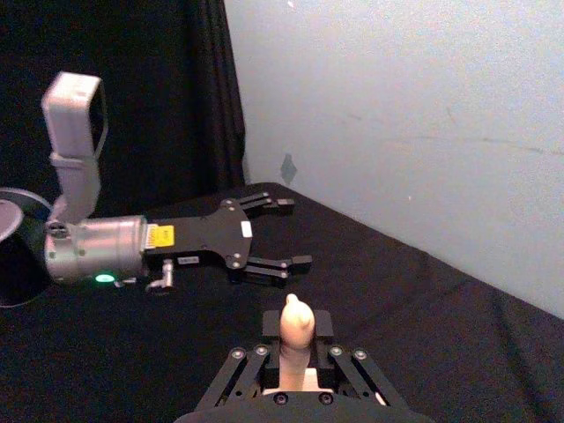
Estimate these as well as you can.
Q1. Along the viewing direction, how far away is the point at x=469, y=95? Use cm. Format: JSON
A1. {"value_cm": 40.0}

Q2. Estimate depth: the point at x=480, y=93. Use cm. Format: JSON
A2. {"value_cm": 38.8}

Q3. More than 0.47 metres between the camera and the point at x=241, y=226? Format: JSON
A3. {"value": false}

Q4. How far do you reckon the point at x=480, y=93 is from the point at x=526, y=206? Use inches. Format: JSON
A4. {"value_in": 5.3}

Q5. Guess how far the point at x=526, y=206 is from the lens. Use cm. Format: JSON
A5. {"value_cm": 38.0}

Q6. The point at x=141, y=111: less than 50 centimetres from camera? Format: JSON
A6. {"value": false}

